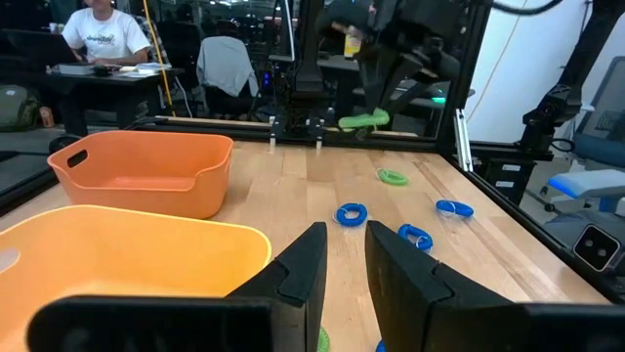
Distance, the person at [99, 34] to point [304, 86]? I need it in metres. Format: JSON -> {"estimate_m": 1.85}
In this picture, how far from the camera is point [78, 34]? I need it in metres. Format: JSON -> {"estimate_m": 1.84}
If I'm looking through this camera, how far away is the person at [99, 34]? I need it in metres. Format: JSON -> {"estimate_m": 1.86}
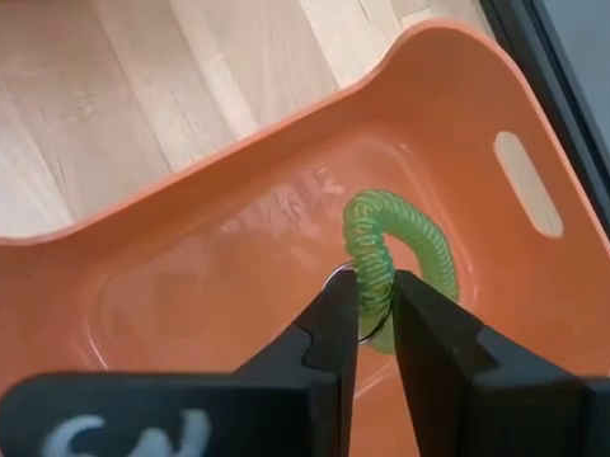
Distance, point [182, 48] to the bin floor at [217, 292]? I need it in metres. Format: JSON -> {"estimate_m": 0.12}
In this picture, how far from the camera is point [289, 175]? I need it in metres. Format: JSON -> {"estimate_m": 0.20}
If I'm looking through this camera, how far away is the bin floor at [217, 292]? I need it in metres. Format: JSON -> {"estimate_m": 0.20}
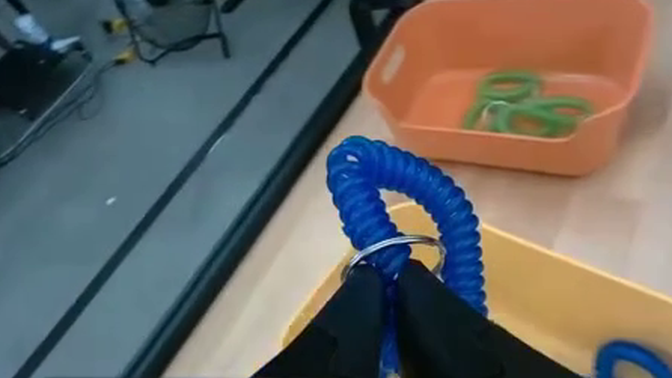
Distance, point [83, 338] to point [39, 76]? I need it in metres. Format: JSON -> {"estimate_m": 1.87}
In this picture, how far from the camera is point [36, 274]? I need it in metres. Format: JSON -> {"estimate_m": 1.89}
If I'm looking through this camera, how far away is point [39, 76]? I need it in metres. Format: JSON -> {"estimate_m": 2.81}
